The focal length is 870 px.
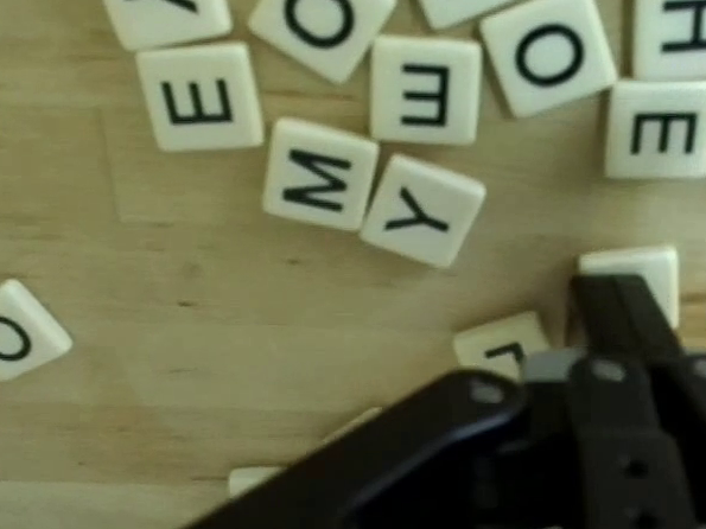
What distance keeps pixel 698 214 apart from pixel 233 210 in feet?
0.290

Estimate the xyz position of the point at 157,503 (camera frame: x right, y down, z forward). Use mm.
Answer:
(-45, 56, 213)

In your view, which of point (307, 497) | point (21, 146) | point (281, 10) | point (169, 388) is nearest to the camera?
point (307, 497)

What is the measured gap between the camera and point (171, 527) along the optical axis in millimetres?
217

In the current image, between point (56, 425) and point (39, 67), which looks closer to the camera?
point (39, 67)

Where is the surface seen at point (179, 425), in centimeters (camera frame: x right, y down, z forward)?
(-3.8, 3.6, 19.9)

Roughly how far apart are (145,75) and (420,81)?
4.7 centimetres

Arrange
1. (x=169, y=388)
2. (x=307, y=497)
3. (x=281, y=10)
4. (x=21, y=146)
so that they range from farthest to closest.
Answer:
(x=169, y=388)
(x=21, y=146)
(x=281, y=10)
(x=307, y=497)

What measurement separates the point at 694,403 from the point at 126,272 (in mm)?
112

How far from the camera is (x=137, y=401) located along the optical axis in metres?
0.197

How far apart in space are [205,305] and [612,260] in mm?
82

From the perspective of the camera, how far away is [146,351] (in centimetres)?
18.9

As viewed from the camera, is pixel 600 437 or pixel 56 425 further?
pixel 56 425

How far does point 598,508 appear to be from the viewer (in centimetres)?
8.8

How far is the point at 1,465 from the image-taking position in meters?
0.210

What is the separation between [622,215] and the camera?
16.1cm

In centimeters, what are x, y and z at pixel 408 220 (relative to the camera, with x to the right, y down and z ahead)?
(1.1, -0.8, 16.1)

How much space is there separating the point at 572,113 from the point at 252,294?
0.073 meters

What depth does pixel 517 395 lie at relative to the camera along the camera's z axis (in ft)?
0.391

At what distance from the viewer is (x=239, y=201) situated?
6.60 inches

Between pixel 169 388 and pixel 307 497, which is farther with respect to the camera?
pixel 169 388

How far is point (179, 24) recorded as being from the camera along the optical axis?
14.7cm

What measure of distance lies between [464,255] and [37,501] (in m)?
0.121
